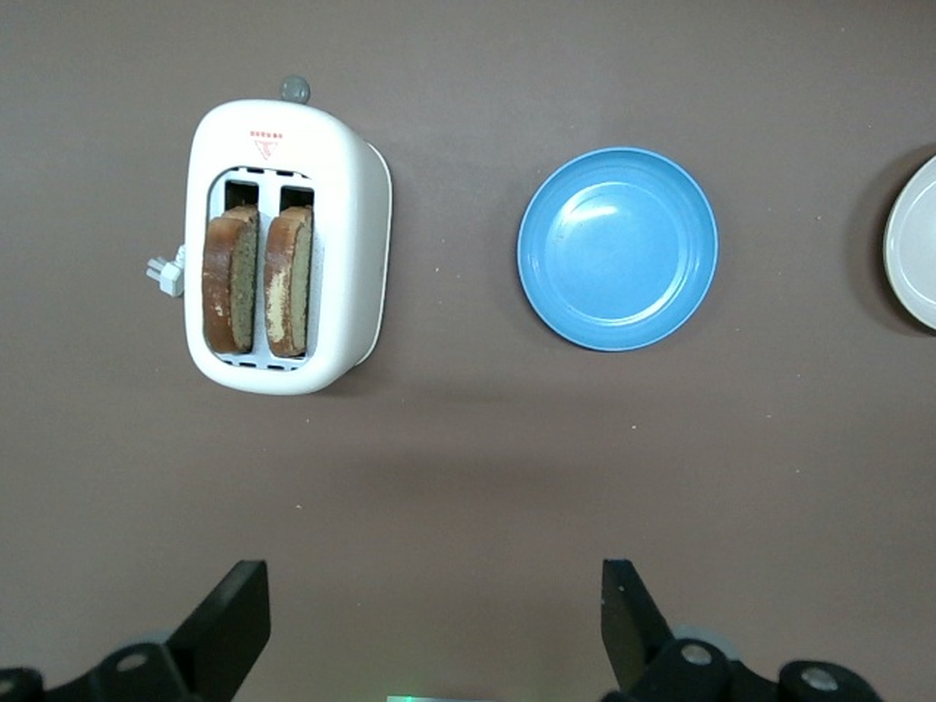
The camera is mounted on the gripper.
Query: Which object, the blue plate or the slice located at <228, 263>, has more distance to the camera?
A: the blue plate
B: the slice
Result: A
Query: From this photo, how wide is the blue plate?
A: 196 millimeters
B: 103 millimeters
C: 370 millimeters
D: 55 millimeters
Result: A
